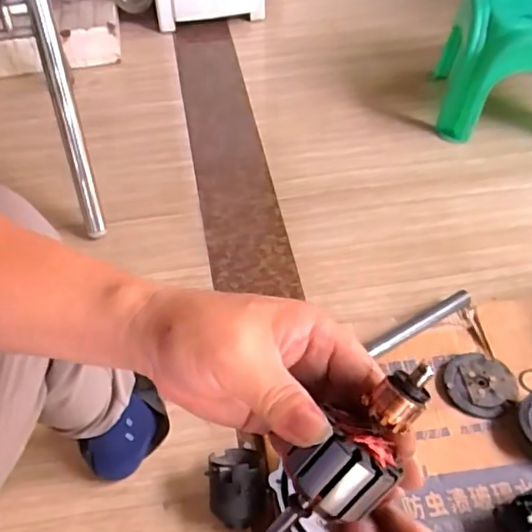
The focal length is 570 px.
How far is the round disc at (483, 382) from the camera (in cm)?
84.4
